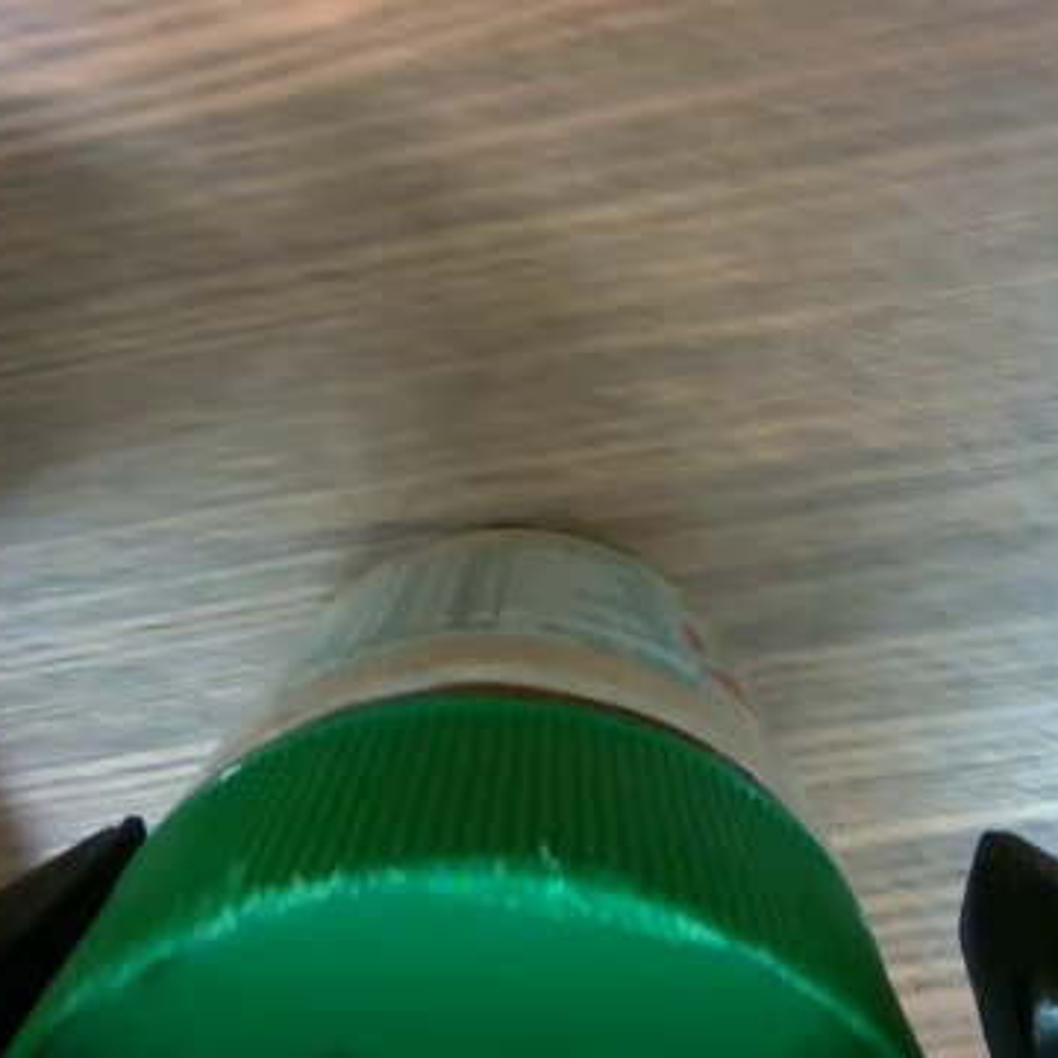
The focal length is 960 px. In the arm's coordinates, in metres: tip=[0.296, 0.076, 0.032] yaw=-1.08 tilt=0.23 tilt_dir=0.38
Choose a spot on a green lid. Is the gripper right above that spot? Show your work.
Green lid: at (483, 877)
Spot straight below the gripper: (553, 704)
Error right in the picture ≈ -0.005 m
Error up in the picture ≈ 0.020 m, ignoring height (the point only appears below the landing spot because of the viewpoint)
Picture right, in the arm's axes = (cos(yaw), sin(yaw)) = (cos(-1.08), sin(-1.08)) = (0.471, -0.882)
Picture up, in the arm's axes = (-sin(yaw), cos(yaw)) = (0.882, 0.471)
Move = error right × picture right + error up × picture up = -0.005 × (0.471, -0.882) + 0.020 × (0.882, 0.471) = (0.015, 0.014) m
Goal = tip + move = (0.296, 0.076) + (0.015, 0.014) = (0.311, 0.090) m
Distance to move = √(0.015² + 0.014²) = 0.021 m
Lined up (within 0.02 m)? 0.021 ≥ 0.02, so no
